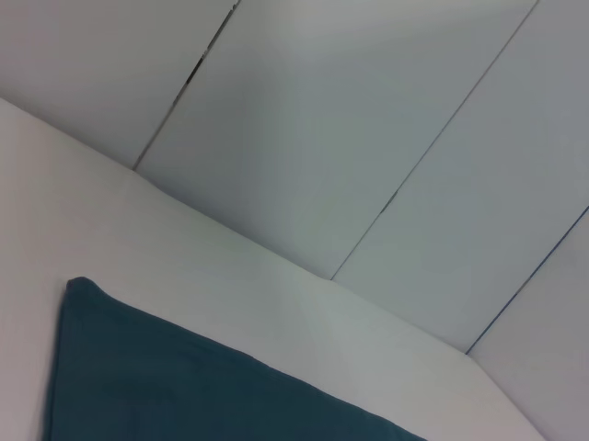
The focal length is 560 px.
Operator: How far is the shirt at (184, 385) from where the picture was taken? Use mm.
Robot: 441 millimetres.
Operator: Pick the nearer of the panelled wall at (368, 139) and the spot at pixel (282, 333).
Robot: The spot at pixel (282, 333).
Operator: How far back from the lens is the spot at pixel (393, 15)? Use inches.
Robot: 33.2 inches.
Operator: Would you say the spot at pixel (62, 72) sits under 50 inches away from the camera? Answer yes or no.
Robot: Yes.
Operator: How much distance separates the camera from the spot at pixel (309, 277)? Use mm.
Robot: 942 millimetres.
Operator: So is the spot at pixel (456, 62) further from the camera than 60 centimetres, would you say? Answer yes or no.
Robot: Yes.
